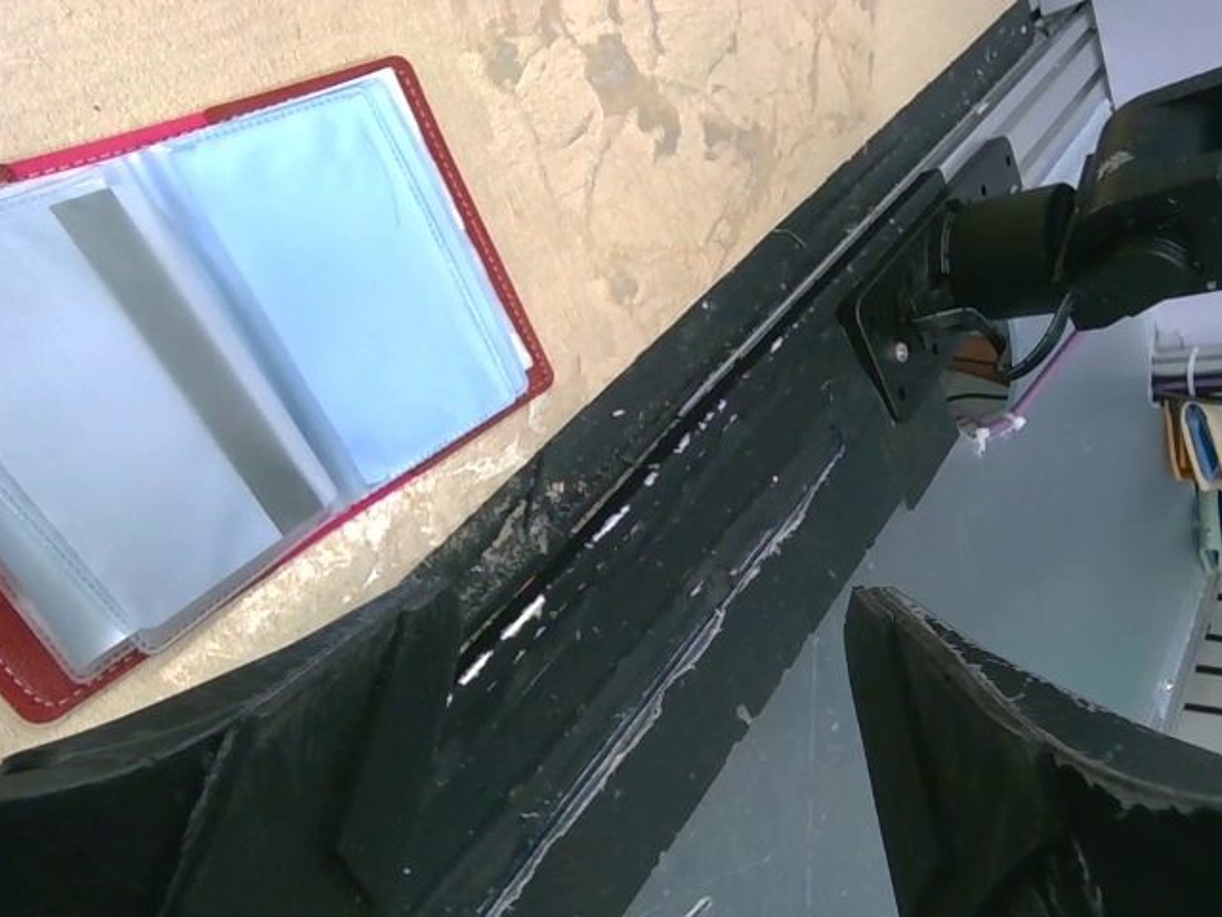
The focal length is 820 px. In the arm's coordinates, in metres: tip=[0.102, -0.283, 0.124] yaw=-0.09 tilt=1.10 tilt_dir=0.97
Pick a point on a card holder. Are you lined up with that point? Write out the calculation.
Card holder: pixel (201, 325)
Spot straight below the gripper: (379, 565)
Error right in the image ≈ -0.050 m
Error up in the image ≈ 0.059 m
Image right, in the arm's axes = (cos(yaw), sin(yaw)) = (cos(-0.09), sin(-0.09)) = (0.996, -0.090)
Image up, in the arm's axes = (-sin(yaw), cos(yaw)) = (0.090, 0.996)
Move = error right · image right + error up · image up = -0.050 · (0.996, -0.090) + 0.059 · (0.090, 0.996) = (-0.044, 0.063) m
New position = tip + move = (0.102, -0.283) + (-0.044, 0.063) = (0.058, -0.220) m
Length of the move = √((-0.044)² + 0.063²) = 0.077 m
Lined up (within 0.02 m)? 0.077 ≥ 0.02, so no
